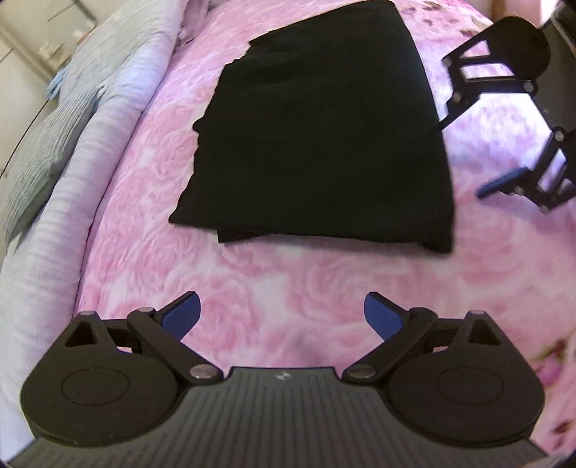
Estimate depth: the spot at (436,226). 213 millimeters
Report the depth value at the spot at (257,116). 335 millimeters
Estimate the camera's range to the spot at (452,404). 46 millimeters
Which one is less deep in the scene, the spot at (376,39) or the spot at (373,194)? the spot at (373,194)
How long would a straight line from the spot at (376,39) to the spot at (452,404) be? 447 millimeters
Tell me the distance from the camera to the spot at (502,172). 209 millimeters
